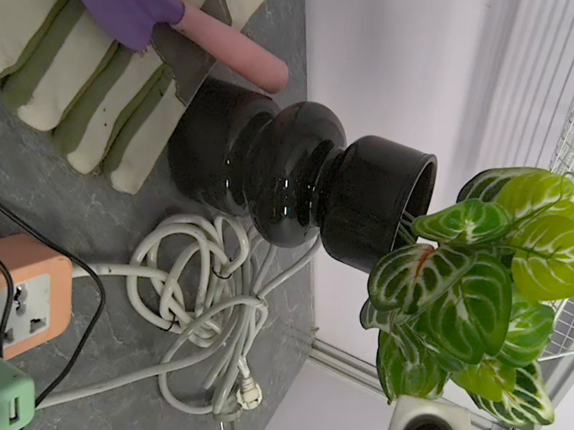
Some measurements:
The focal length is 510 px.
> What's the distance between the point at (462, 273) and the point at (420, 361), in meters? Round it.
0.07 meters
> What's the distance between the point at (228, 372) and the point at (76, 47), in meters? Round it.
0.29 meters
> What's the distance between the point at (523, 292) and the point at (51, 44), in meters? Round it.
0.25 meters
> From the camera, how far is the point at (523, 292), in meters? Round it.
0.23 meters
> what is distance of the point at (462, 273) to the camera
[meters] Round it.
0.24 meters
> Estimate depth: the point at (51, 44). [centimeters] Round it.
28 centimeters
